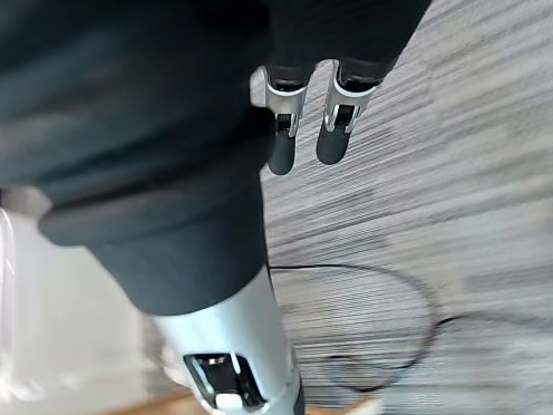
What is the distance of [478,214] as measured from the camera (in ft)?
1.990

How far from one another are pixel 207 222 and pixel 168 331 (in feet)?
0.095

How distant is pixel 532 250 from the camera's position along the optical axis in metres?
0.556

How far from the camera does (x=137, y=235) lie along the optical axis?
61 mm

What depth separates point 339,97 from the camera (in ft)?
0.534

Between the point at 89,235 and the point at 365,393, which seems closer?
the point at 89,235

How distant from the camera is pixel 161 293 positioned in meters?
0.068

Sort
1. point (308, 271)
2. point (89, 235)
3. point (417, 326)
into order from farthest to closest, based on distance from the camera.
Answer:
point (308, 271), point (417, 326), point (89, 235)

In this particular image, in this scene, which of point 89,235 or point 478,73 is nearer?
point 89,235

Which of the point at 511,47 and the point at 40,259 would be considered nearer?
the point at 511,47

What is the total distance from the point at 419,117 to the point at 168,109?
71.5cm

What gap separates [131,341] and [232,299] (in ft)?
3.537

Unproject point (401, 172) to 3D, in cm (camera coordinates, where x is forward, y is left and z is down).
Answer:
(69.5, -23.2, -6.3)

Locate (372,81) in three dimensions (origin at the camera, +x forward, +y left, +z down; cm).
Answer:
(14.8, -3.7, -4.8)

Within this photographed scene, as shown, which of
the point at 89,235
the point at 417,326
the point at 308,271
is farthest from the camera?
the point at 308,271

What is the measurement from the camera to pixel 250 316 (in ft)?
0.252

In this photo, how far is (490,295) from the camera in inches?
22.61

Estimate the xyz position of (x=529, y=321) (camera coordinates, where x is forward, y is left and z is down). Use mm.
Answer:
(539, -371, 170)

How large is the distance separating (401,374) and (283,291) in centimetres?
29.2

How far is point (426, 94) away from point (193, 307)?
727 mm

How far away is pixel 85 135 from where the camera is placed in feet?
0.172

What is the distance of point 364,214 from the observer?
72.1 centimetres

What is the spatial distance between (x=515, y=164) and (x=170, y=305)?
65.9 centimetres
